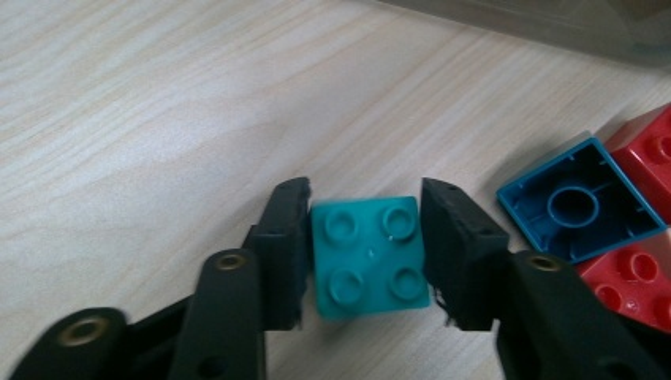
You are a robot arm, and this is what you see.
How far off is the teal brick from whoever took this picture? about 8.9 cm
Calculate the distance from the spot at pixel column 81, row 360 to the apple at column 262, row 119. not in view
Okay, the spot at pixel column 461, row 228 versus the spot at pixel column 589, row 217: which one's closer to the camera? the spot at pixel column 461, row 228
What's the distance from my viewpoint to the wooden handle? wooden handle not visible
